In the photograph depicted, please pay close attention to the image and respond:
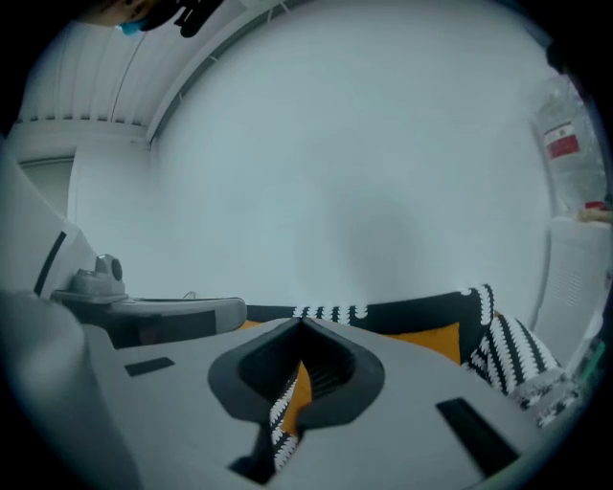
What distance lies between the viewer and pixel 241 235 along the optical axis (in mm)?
674

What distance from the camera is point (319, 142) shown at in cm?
45.8

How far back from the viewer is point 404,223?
0.40 meters

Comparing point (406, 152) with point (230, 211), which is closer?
point (406, 152)

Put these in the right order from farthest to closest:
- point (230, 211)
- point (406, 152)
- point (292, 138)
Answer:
1. point (230, 211)
2. point (292, 138)
3. point (406, 152)

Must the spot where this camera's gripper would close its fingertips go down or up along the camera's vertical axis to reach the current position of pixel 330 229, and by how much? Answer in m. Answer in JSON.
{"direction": "up", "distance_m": 0.109}

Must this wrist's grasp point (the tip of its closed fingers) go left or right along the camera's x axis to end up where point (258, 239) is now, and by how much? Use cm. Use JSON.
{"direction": "left", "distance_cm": 21.2}

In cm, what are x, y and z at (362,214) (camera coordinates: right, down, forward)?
(18.4, -9.9, 45.0)

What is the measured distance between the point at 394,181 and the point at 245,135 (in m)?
0.69

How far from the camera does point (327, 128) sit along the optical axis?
437 mm

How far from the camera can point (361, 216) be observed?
1.485 feet

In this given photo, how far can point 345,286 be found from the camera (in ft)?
1.68

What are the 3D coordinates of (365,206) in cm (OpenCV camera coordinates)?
(19.1, -12.7, 44.2)

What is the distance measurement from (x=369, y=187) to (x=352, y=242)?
19.1 centimetres

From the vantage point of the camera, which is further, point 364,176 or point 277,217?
point 277,217

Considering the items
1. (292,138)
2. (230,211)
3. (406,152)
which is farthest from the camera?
(230,211)

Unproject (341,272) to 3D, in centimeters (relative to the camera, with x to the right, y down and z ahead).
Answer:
(12.7, 9.9, 51.1)

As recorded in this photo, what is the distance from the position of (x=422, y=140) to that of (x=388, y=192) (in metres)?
0.22

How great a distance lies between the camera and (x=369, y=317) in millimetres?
436

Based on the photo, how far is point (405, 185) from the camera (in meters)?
0.38

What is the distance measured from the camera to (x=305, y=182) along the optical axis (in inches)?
20.09

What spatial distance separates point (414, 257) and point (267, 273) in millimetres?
588

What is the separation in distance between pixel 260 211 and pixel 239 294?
476 millimetres

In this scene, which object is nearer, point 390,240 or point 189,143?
point 390,240

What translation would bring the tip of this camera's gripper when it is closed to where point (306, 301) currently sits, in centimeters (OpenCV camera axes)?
(0.9, 18.8, 48.3)

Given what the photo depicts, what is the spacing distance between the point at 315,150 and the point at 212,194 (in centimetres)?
63.1

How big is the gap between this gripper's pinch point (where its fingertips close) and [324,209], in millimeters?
439
